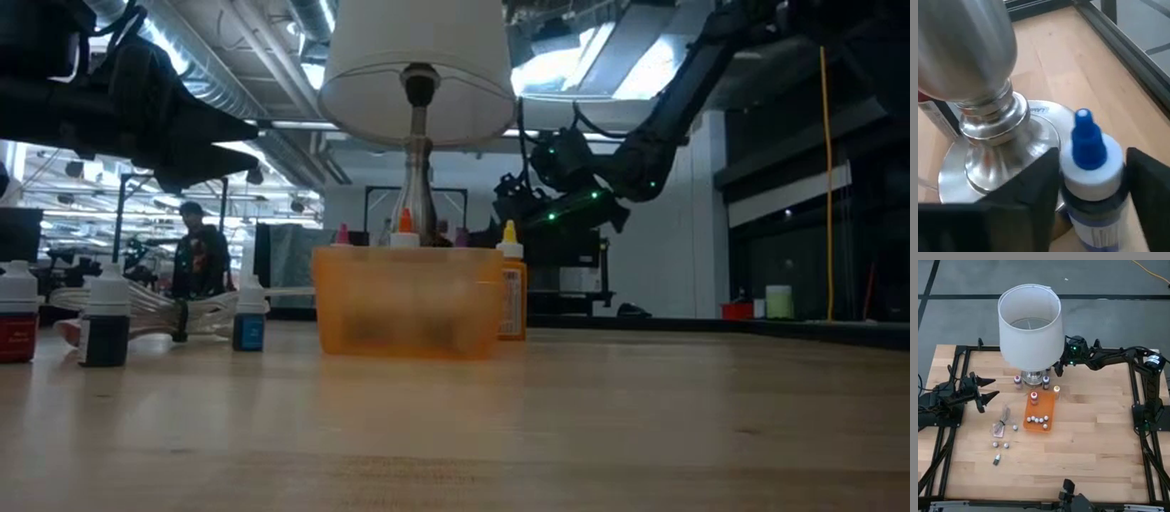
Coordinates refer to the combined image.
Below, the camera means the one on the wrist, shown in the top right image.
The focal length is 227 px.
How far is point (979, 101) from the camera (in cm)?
12.3
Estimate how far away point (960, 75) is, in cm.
10.3
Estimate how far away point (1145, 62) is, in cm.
26.7
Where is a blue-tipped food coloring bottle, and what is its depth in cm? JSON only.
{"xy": [1086, 151], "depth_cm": 8.4}
